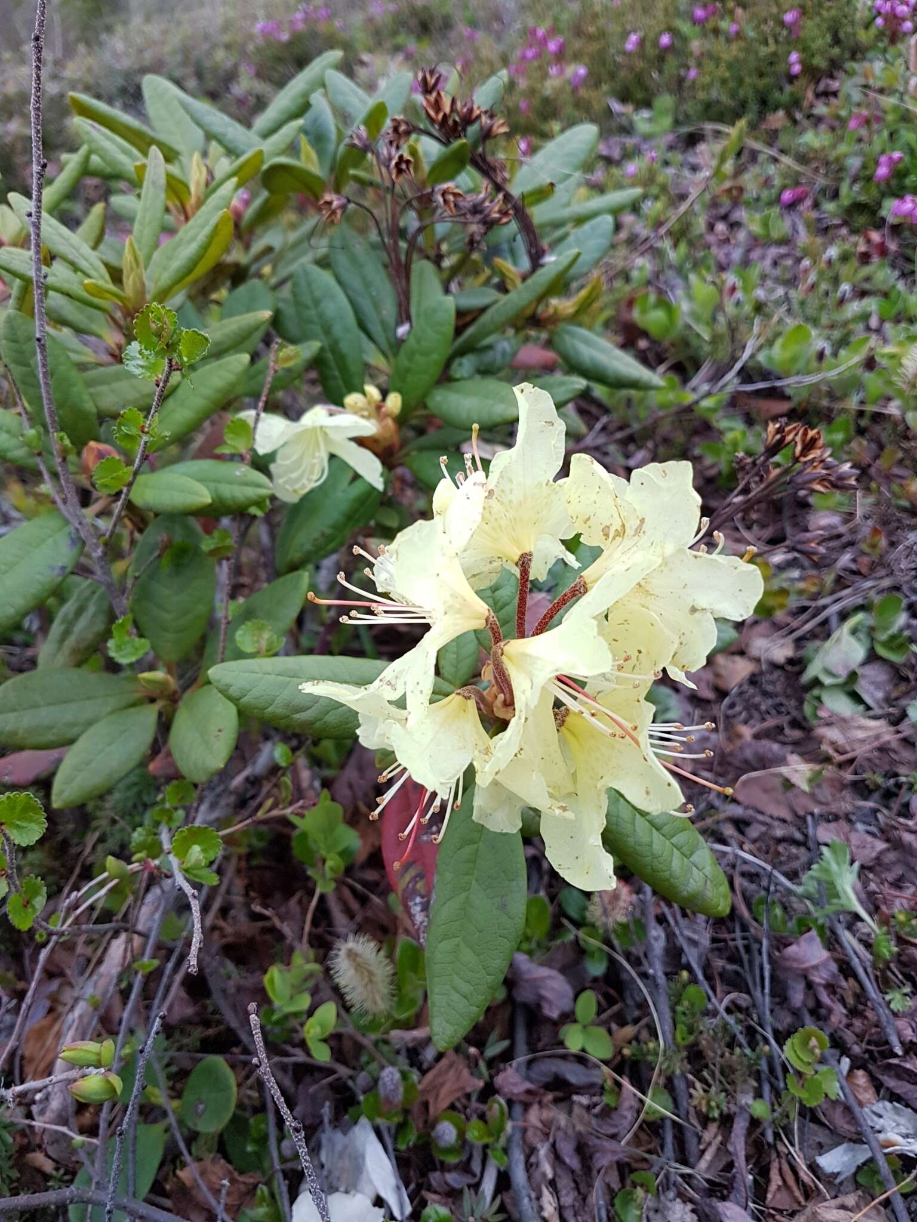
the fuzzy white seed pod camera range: 0.279 m
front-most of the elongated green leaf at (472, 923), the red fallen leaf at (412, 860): the elongated green leaf
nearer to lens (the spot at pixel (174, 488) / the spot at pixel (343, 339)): the spot at pixel (174, 488)
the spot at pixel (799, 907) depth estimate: 0.314 m
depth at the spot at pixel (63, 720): 0.284 m
